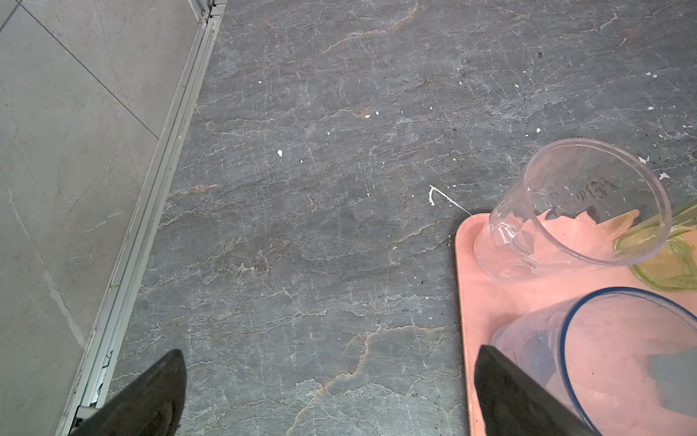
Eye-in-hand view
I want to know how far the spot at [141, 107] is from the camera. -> about 42.6 centimetres
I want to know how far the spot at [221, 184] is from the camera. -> about 37.8 centimetres
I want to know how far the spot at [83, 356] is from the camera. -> about 35.9 centimetres
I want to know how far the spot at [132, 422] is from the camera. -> about 7.3 centimetres
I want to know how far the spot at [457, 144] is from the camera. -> about 37.5 centimetres
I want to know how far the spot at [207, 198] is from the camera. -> about 37.2 centimetres
